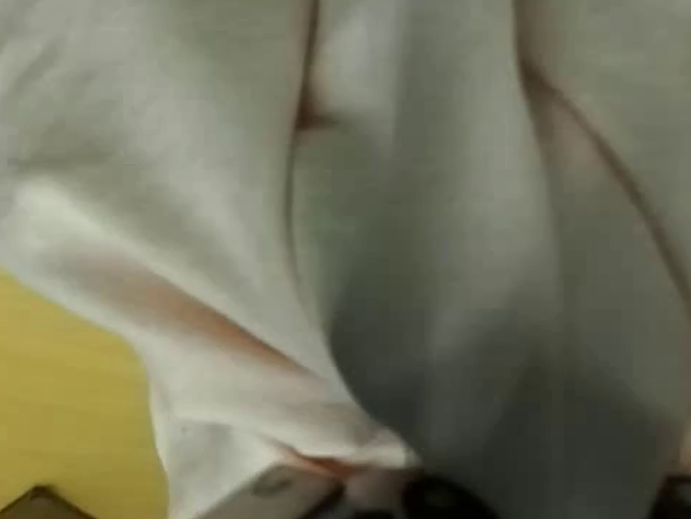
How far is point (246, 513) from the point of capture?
117mm

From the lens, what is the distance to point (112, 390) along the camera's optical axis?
0.457 metres

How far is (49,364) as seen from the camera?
17.82 inches

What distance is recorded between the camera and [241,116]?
0.141 metres

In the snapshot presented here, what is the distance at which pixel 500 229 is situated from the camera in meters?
0.129

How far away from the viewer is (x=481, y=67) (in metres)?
0.133

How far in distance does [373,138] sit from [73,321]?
12.66 inches

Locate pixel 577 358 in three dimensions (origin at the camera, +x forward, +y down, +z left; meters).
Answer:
(0.130, 0.012, -0.028)

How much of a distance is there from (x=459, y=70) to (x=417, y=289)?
0.090ft

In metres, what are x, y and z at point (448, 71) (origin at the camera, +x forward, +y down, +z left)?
(0.133, -0.023, -0.013)

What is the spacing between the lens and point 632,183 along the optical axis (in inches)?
5.33

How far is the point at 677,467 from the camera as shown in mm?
137

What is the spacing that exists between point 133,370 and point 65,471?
8.8cm

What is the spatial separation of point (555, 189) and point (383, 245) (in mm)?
23

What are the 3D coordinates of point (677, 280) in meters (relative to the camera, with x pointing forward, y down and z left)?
(0.135, 0.003, -0.042)

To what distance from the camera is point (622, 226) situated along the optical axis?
0.437 ft
